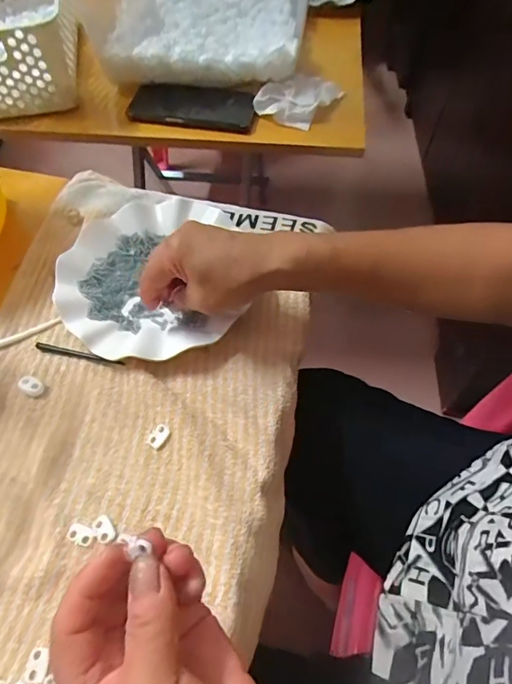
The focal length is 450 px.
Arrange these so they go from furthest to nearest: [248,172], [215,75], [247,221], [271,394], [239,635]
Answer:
[248,172]
[215,75]
[247,221]
[271,394]
[239,635]

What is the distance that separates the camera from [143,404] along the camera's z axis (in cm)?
37.1

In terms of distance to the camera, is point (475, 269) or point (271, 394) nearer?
point (475, 269)

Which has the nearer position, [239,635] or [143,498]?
[239,635]

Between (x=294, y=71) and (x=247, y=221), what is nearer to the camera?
(x=247, y=221)

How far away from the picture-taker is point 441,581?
306 millimetres

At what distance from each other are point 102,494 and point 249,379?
0.145 meters

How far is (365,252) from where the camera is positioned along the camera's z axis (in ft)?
1.106

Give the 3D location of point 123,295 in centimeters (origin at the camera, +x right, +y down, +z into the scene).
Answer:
(-12.6, -4.4, 42.7)

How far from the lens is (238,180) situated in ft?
4.318

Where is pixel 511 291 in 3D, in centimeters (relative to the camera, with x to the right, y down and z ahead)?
(18.2, -3.6, 32.7)

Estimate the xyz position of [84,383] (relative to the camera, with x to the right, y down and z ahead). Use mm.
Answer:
(-147, 36, 386)

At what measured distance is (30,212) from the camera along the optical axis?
0.508 m

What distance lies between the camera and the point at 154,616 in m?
0.196

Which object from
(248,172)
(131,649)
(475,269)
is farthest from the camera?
(248,172)

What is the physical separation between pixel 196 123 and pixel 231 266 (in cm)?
34.6

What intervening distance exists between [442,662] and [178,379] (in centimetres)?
26.3

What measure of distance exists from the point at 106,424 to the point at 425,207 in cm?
126.3

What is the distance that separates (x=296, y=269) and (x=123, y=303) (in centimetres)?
18.0

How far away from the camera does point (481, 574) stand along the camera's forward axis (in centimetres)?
24.9

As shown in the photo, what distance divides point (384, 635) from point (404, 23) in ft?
3.328

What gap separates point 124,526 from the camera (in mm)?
324

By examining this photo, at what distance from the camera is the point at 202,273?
0.327 m
